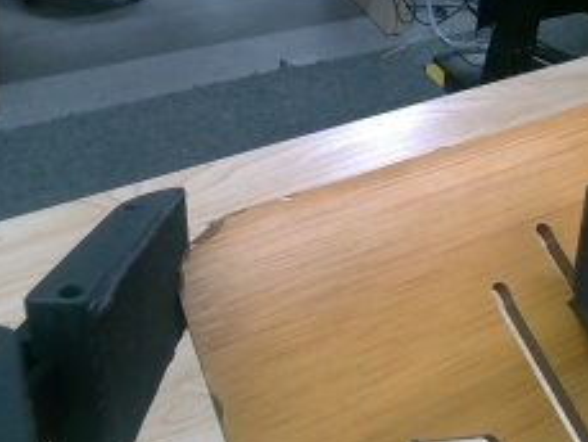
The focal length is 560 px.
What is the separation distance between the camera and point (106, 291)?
6.8 cm

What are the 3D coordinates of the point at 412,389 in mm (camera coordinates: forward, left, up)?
(82, -17, -25)

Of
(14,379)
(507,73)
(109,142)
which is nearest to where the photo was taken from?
(14,379)

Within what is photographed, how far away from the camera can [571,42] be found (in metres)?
1.526

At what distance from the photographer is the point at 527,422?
80 mm

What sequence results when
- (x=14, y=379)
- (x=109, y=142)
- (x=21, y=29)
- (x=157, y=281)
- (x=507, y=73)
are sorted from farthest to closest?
(x=21, y=29)
(x=507, y=73)
(x=109, y=142)
(x=157, y=281)
(x=14, y=379)

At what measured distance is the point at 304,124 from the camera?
54.67 inches

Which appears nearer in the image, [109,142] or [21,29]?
[109,142]

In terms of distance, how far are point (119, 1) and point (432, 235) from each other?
195.5cm

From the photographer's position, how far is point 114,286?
0.229 feet

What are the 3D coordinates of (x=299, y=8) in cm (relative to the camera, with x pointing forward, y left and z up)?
(178.9, -1.7, 69.7)

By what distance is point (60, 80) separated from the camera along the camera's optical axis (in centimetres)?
151.7

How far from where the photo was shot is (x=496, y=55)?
4.755 feet

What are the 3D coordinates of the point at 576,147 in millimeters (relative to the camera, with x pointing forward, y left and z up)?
(103, -54, 14)

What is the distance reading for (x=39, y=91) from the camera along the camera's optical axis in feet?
4.884

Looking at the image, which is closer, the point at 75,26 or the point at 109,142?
the point at 109,142

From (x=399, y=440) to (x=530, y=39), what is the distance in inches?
61.14

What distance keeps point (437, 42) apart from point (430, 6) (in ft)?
0.583

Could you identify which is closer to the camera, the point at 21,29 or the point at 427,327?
the point at 427,327

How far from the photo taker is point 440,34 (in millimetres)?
1659

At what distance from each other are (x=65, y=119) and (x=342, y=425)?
1480 millimetres

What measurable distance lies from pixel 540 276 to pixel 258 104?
4.578 feet

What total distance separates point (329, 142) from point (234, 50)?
1.258m
